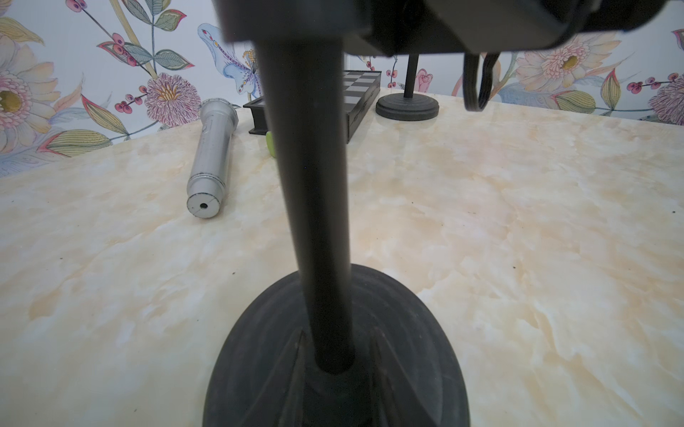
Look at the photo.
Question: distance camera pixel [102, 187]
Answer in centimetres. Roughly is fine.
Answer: Close to 26 cm.

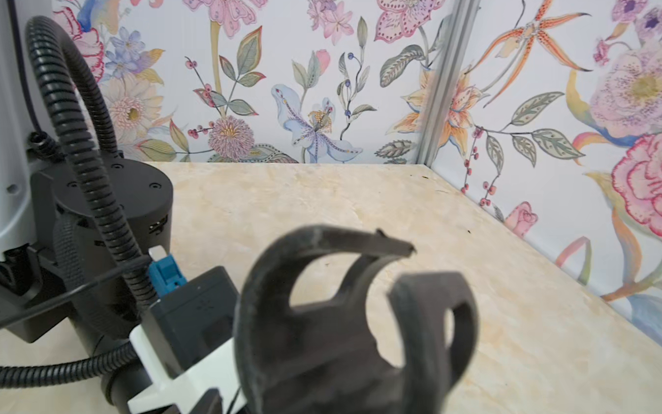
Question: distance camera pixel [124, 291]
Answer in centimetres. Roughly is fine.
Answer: Close to 15 cm.

